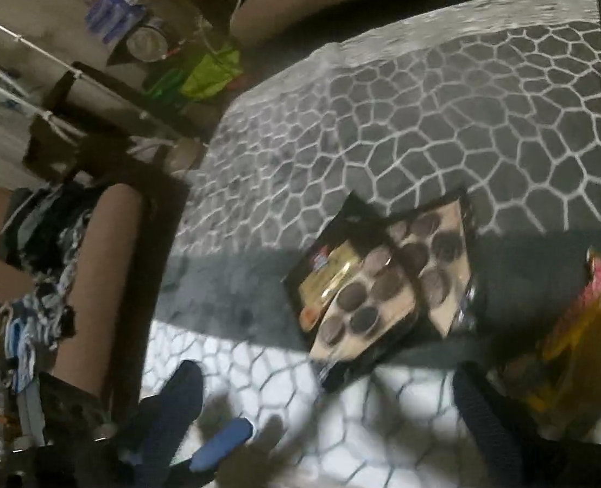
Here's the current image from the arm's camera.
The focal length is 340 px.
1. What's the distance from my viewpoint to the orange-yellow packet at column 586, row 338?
Depth: 10.8 cm.
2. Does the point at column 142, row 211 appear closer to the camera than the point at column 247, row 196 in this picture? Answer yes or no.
no
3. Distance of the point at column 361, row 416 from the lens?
It's about 20.6 cm away.
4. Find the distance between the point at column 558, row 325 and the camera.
Estimated at 12.7 cm.
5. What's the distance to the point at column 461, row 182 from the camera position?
The camera is 22.5 cm from the point at column 461, row 182.
